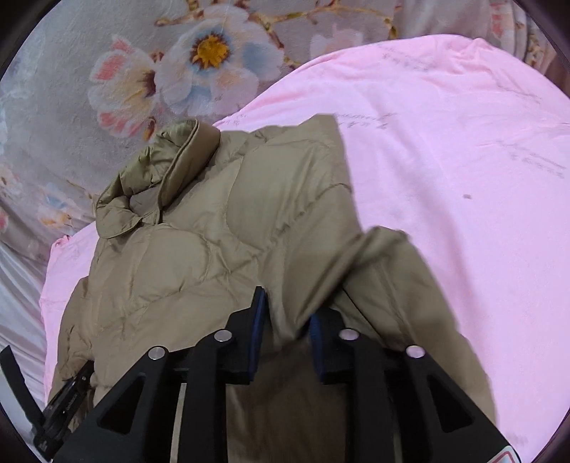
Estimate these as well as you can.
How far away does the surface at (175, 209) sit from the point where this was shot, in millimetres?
The depth is 212 millimetres.
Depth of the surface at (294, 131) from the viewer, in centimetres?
That's 17.2 centimetres.
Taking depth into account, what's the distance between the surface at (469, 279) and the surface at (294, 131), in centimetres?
Somewhere around 17.0 centimetres.
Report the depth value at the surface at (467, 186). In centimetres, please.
Depth: 11.6 centimetres.
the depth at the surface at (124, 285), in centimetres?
Close to 16.5 centimetres.
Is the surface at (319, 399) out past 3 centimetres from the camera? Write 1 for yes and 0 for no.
1
